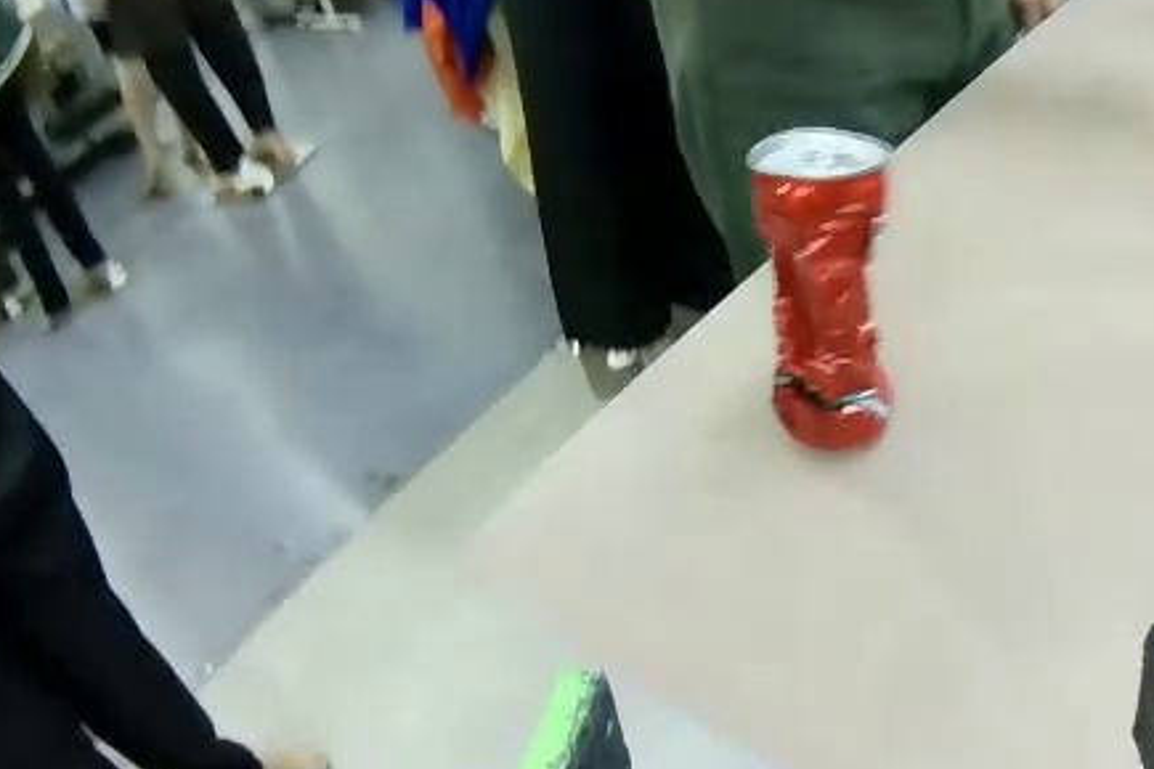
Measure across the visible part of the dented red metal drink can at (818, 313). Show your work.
Physical size ≈ 13.1 cm
Edges: (818, 128), (818, 449)
Size in pixels = 449 - 128 = 321 px
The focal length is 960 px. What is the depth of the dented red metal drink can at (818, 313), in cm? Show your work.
Depth = focal length * physical size / size in pixels = 960 * 13.1 / 321 = 39.2 cm
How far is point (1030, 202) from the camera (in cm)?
51.1
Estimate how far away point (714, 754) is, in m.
1.234
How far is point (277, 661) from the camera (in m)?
1.486
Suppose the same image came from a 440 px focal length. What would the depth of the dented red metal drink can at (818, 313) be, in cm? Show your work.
Depth = focal length * physical size / size in pixels = 440 * 13.1 / 321 = 18.0 cm
